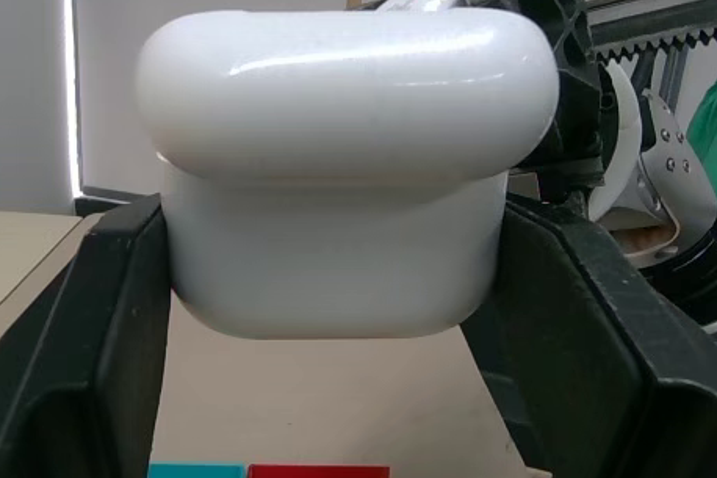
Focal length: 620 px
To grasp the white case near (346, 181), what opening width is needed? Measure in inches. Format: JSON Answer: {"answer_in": 1.8}
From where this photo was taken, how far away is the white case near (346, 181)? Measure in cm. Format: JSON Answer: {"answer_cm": 7.8}
